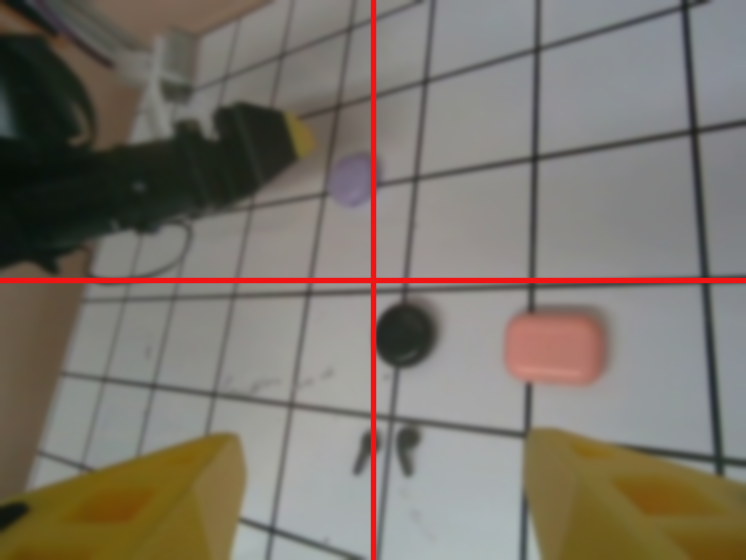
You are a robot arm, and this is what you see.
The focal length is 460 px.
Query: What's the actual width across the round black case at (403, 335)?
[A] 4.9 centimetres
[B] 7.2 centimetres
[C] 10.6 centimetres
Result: A
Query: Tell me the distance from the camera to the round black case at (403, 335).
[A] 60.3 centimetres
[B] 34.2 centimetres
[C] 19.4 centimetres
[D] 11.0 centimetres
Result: B
